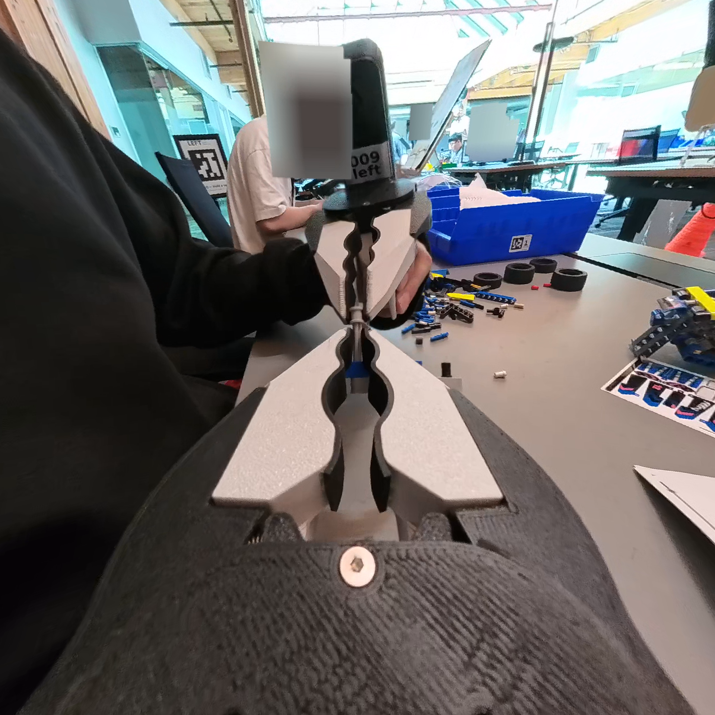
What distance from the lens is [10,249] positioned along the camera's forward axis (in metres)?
0.154

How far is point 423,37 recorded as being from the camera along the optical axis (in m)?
4.651

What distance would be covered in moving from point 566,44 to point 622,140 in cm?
121.6

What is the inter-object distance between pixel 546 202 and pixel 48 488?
0.704 metres

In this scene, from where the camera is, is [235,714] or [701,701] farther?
[701,701]

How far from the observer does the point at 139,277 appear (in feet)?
0.764

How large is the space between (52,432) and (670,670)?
290mm

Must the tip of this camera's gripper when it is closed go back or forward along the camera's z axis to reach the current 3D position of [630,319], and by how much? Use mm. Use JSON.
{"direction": "forward", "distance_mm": 206}

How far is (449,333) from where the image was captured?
1.194ft

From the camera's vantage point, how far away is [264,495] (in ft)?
0.211

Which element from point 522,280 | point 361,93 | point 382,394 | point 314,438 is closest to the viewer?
point 314,438

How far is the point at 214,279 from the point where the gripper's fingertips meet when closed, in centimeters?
24.9

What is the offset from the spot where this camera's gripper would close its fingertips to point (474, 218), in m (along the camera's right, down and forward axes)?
(0.205, -0.230, 0.374)

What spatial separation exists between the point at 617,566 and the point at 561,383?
0.155m

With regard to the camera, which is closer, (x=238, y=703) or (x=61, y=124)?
(x=238, y=703)

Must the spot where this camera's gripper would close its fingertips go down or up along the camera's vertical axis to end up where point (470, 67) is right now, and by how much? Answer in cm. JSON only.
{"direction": "up", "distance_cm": 104.6}

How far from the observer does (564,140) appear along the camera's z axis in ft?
14.742

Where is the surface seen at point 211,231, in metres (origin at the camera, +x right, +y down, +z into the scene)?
(-0.534, -0.463, 1.099)

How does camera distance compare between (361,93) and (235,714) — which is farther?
(361,93)

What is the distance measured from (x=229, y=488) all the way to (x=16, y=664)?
0.153 meters

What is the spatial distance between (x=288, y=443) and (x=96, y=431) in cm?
15.6

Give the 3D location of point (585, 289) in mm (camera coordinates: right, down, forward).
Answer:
(337, -100, 442)

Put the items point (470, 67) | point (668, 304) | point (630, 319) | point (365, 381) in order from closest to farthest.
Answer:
point (365, 381) → point (668, 304) → point (630, 319) → point (470, 67)

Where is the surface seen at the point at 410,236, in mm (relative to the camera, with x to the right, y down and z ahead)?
(32, -72, 179)

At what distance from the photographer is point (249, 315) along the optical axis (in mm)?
341

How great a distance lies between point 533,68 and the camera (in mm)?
4489

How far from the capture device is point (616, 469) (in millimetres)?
195
